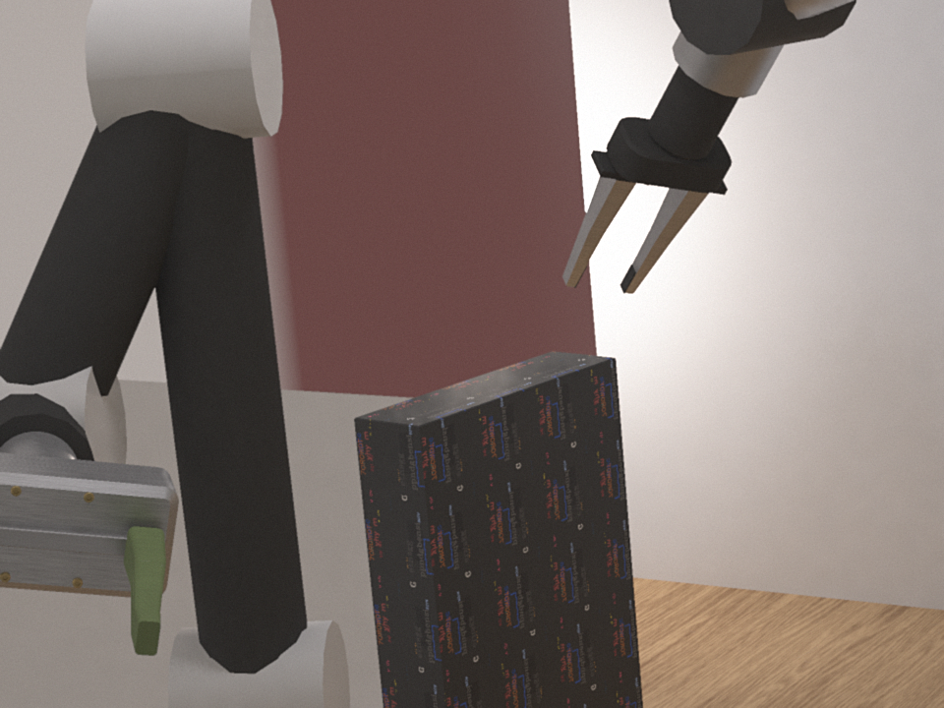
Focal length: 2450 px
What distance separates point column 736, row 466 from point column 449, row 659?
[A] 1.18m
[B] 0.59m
B
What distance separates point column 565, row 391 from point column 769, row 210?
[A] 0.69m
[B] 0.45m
B
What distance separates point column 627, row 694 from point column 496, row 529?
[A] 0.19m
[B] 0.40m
A
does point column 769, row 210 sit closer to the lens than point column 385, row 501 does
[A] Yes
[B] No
B
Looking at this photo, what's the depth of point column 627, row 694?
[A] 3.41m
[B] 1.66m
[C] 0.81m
B
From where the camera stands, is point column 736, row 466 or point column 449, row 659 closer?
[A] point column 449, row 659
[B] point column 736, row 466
A
